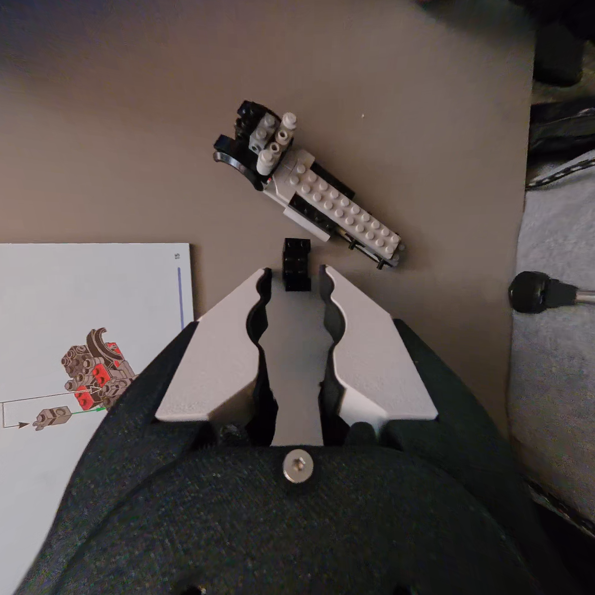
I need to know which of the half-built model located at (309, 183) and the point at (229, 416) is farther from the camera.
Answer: half-built model located at (309, 183)
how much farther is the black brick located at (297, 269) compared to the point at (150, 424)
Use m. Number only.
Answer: 0.091
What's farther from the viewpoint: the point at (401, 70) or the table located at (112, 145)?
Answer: point at (401, 70)
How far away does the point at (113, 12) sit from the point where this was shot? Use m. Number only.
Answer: 0.134
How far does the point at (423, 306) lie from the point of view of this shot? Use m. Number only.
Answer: 0.185
